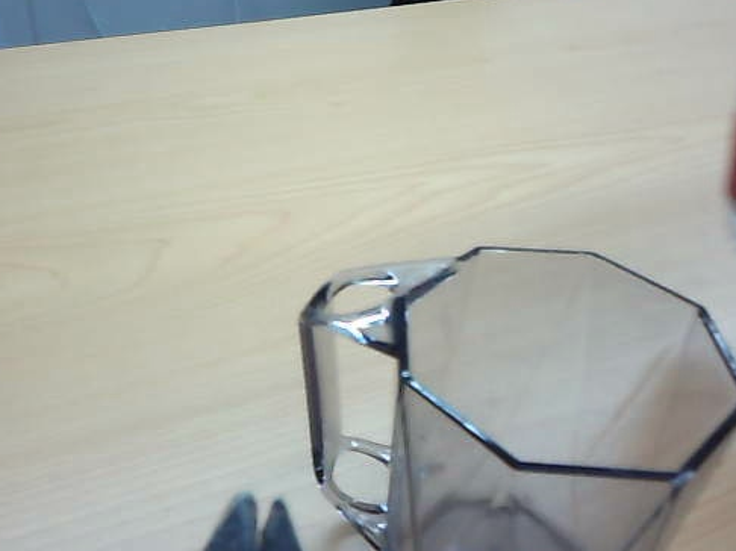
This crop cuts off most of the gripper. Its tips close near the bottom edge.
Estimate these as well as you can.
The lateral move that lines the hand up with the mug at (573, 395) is 3.3 in right.
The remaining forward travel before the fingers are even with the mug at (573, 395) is 4.0 in.
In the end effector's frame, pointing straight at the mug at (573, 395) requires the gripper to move down.
